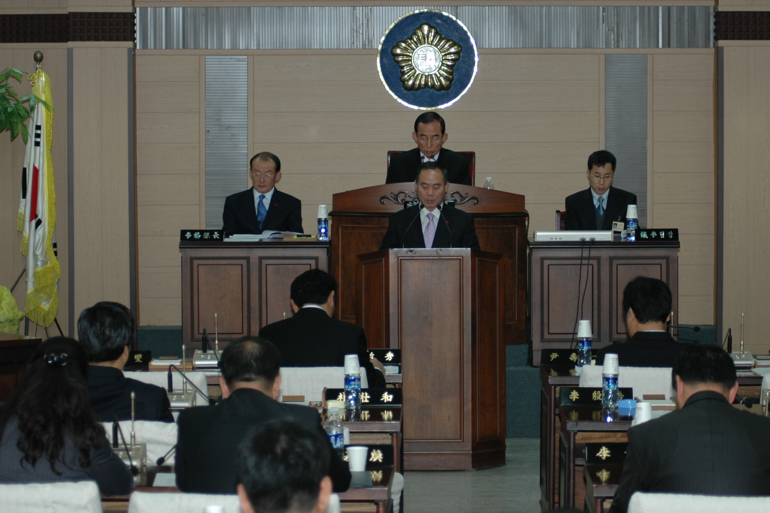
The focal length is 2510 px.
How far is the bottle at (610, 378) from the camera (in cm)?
1014.7
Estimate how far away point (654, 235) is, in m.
15.042
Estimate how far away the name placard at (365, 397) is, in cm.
1006.0
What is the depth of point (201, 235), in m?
15.020
